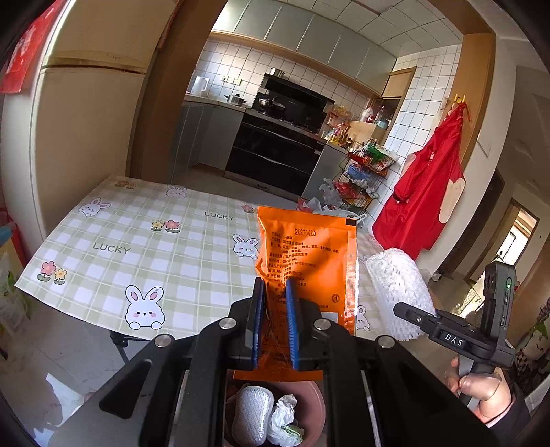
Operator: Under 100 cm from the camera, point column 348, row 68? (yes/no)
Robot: No.
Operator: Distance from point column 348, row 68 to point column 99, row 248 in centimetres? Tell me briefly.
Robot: ~269 cm
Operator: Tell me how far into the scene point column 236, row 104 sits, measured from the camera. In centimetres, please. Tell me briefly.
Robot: Around 218 cm.
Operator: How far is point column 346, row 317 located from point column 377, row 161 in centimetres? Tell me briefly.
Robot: I'd say 184 cm.
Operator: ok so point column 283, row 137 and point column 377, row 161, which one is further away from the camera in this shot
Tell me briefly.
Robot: Point column 283, row 137 is the farther one.
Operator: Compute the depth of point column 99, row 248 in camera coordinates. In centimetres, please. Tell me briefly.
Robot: Approximately 34 cm.
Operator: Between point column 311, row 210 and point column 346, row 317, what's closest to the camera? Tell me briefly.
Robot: Point column 346, row 317 is nearer the lens.
